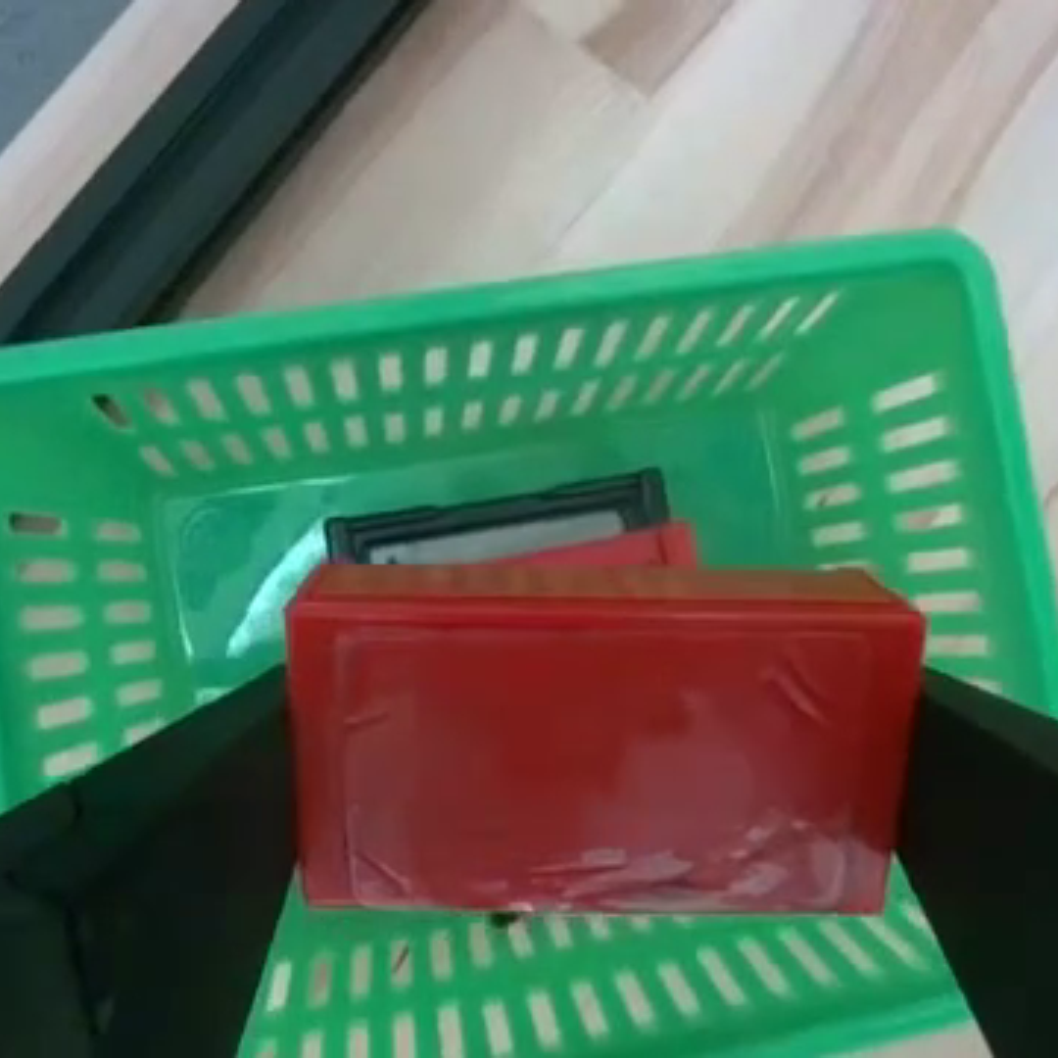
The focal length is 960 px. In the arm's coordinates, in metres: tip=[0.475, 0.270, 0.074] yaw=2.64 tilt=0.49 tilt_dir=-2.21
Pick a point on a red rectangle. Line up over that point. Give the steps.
Red rectangle: pixel (595, 733)
Going straight down, the gripper lands at: (602, 703)
Offset right in the image: about -0.003 m
Offset up in the image: about -0.003 m
Image right, in the arm's axes = (cos(yaw), sin(yaw)) = (cos(2.64), sin(2.64)) = (-0.877, 0.481)
Image up, in the arm's axes = (-sin(yaw), cos(yaw)) = (-0.481, -0.877)
Move = offset right * image right + offset up * image up = -0.003 * (-0.877, 0.481) + (-0.003) * (-0.481, -0.877) = (0.004, 0.001) m
Goal = tip + move = (0.475, 0.270) + (0.004, 0.001) = (0.479, 0.271) m
Length of the move = sqrt(0.004^2 + 0.001^2) = 0.004 m
Lined up before the move (within 0.02 m)? 0.004 < 0.02, so yes
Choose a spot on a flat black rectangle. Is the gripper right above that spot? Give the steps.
Flat black rectangle: pixel (495, 536)
Going straight down, the gripper lands at: (602, 703)
Offset right in the image: about -0.010 m
Offset up in the image: about 0.028 m
Image right, in the arm's axes = (cos(yaw), sin(yaw)) = (cos(2.64), sin(2.64)) = (-0.877, 0.481)
Image up, in the arm's axes = (-sin(yaw), cos(yaw)) = (-0.481, -0.877)
Move = offset right * image right + offset up * image up = -0.010 * (-0.877, 0.481) + 0.028 * (-0.481, -0.877) = (-0.005, -0.029) m
Goal = tip + move = (0.475, 0.270) + (-0.005, -0.029) = (0.470, 0.241) m
Length of the move = sqrt((-0.005)^2 + (-0.029)^2) = 0.029 m
Lined up (within 0.02 m)? 0.029 >= 0.02, so no
